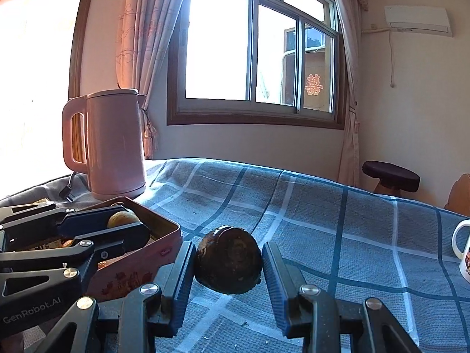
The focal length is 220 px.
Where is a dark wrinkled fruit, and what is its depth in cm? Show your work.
Pixel: (229, 260)
Endpoints: (224, 294), (234, 226)
Apparent span = sqrt((234 - 224)^2 + (294 - 226)^2) = 69 px
Actual span: about 3.8 cm
Distance from the camera = focal length * actual span / apparent span = 220 * 3.8 / 69 = 12.1 cm
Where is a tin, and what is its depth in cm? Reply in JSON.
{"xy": [139, 266], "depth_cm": 20.3}
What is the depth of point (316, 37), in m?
1.666
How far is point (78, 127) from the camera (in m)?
0.904
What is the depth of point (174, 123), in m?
1.178
